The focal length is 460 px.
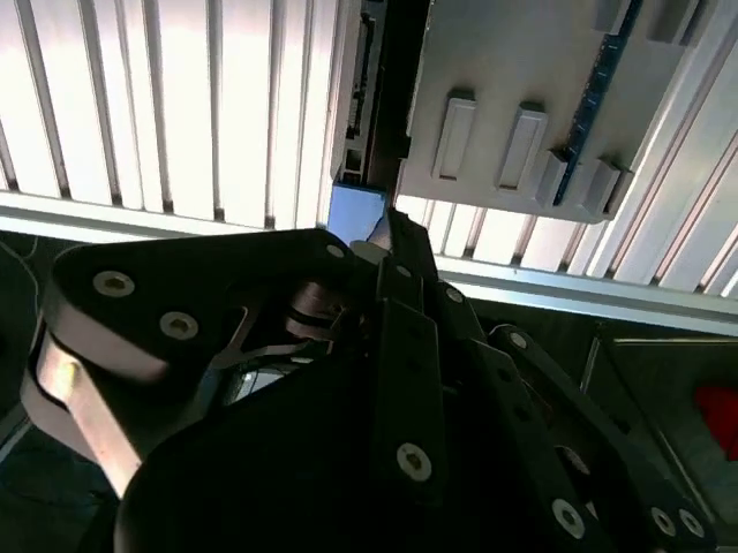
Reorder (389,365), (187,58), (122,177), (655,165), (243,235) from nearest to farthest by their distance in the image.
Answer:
(389,365), (243,235), (187,58), (655,165), (122,177)

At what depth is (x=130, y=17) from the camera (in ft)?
0.928

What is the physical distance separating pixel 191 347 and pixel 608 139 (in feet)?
1.034

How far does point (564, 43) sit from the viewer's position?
27.5 cm

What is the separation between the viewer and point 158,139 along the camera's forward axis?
0.325 meters

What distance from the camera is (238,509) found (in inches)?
2.18

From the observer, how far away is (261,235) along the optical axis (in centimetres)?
10.5

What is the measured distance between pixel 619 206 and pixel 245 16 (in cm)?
29.1

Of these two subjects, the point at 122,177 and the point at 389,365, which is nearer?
the point at 389,365

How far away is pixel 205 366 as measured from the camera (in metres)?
0.073

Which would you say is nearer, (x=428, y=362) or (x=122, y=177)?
(x=428, y=362)

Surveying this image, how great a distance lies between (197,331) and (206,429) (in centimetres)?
1.7

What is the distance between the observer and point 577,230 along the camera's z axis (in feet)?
1.155

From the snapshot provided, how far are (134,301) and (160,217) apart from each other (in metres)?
0.314

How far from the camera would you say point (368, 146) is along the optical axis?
0.548ft

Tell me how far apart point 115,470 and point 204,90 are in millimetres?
290

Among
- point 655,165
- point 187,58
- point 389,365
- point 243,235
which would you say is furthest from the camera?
point 655,165

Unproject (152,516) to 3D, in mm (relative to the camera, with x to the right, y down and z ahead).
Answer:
(-24, 27, 51)

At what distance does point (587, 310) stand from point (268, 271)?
0.360 meters

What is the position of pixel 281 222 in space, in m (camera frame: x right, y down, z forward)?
(-0.067, -0.040, 0.356)

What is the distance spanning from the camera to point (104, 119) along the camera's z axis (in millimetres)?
317

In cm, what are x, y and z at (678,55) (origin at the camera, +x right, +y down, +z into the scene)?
(19.0, -13.3, 27.5)

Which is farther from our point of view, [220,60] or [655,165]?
[655,165]
